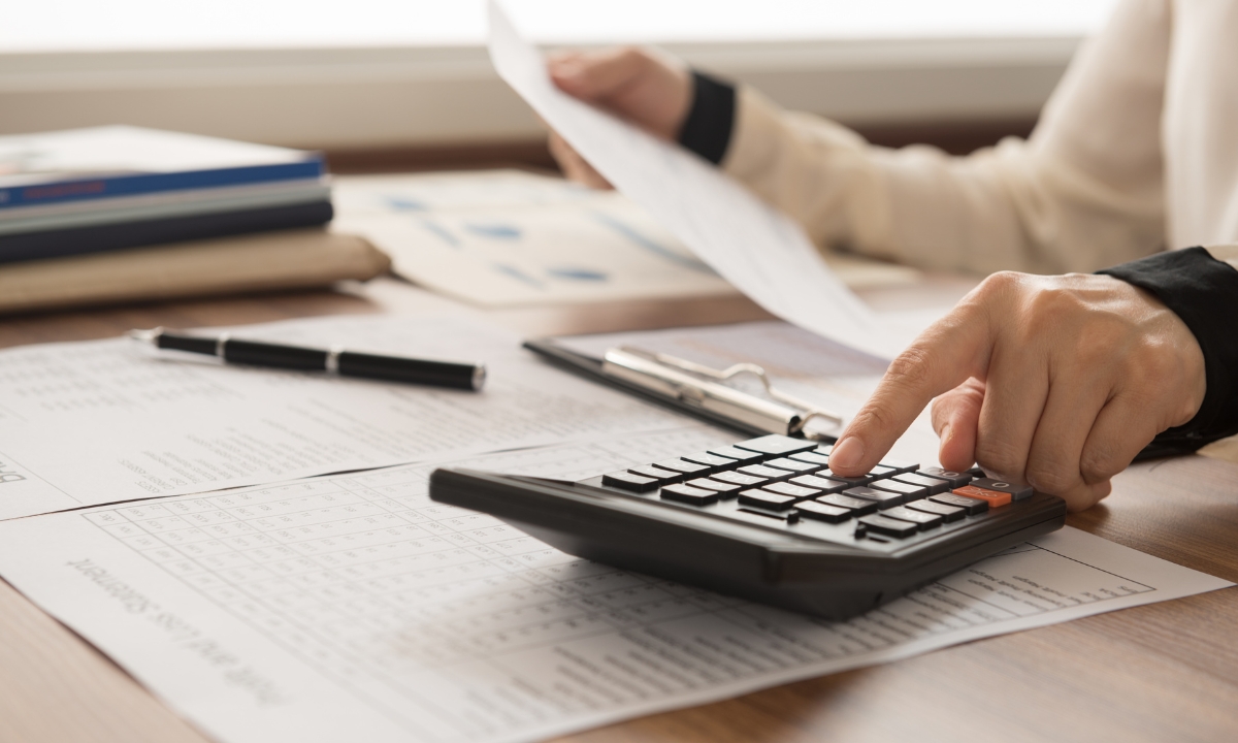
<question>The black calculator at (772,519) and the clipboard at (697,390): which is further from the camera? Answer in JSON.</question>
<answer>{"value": "clipboard"}</answer>
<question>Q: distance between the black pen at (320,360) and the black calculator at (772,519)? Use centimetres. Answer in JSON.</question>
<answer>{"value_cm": 24.9}</answer>
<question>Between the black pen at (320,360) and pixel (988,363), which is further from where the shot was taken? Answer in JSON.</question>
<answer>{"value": "black pen at (320,360)"}</answer>
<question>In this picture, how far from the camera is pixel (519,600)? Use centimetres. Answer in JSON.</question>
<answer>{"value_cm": 52.1}</answer>
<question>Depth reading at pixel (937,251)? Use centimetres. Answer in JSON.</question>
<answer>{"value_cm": 103.9}</answer>
